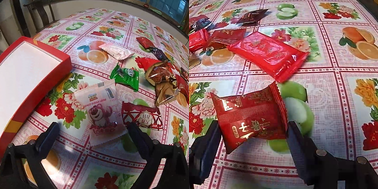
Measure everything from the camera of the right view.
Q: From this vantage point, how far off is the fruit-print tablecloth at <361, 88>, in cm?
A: 15 cm
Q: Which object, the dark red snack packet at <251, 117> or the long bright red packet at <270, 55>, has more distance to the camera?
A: the long bright red packet
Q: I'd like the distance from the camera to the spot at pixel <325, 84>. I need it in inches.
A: 6 in
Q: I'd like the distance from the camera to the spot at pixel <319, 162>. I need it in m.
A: 0.07 m
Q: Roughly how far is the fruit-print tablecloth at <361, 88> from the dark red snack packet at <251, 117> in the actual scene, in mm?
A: 127 mm
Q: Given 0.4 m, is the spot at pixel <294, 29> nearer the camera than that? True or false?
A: true
